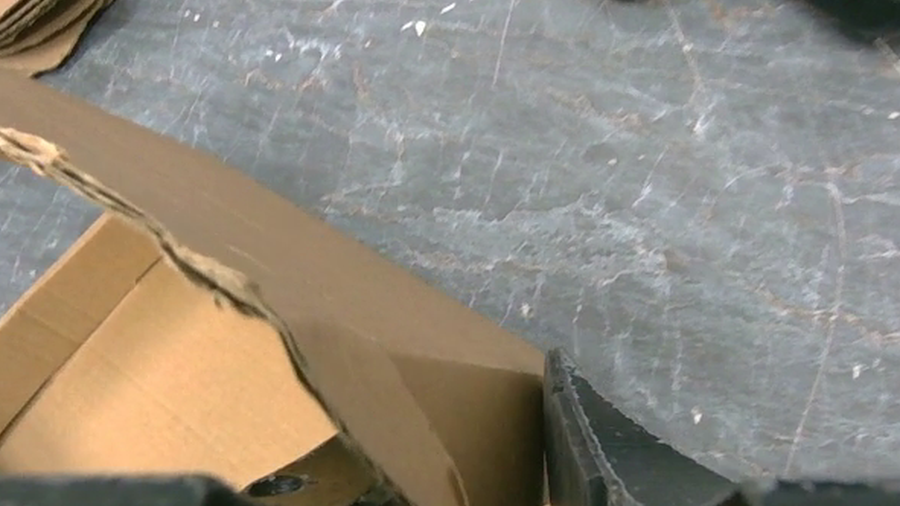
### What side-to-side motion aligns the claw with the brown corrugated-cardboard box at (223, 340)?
Left 10.9 cm.

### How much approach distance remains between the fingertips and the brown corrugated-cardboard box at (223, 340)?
About 6.5 cm.

